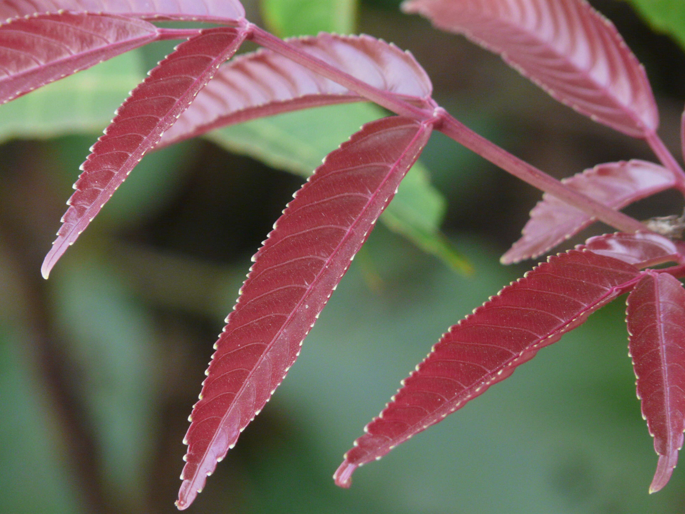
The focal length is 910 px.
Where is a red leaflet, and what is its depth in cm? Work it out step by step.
Location: (294, 283)
Edge pixels: (177, 503), (396, 116)
Apparent span = sqrt((396 - 177)^2 + (503 - 116)^2) = 445 px
Actual span: about 7.0 cm
Depth = focal length * actual span / apparent span = 910 * 7.0 / 445 = 14.3 cm
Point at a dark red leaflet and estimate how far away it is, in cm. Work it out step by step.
Location: (492, 347)
Edge pixels: (334, 476), (613, 258)
Apparent span = sqrt((613 - 334)^2 + (476 - 258)^2) = 354 px
Actual span: about 5.6 cm
Depth = focal length * actual span / apparent span = 910 * 5.6 / 354 = 14.4 cm
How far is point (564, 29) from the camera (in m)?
0.203
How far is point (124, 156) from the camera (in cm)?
14.0
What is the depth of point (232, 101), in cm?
18.6
